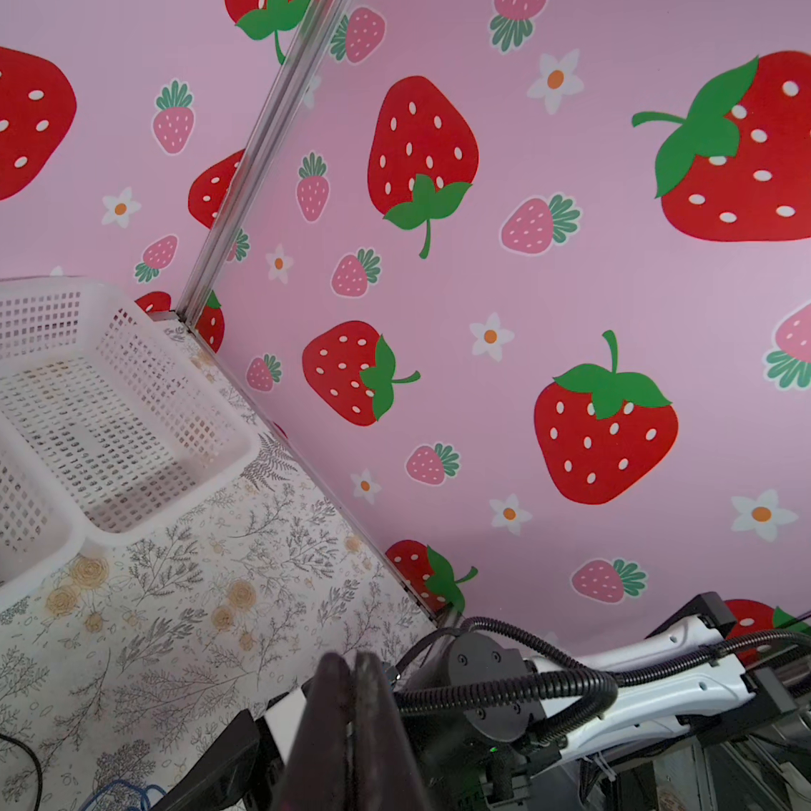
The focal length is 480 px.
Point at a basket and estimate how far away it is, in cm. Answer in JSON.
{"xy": [139, 437], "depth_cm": 68.6}
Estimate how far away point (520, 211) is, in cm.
63.2
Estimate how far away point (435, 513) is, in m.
0.809
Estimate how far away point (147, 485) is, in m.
0.644
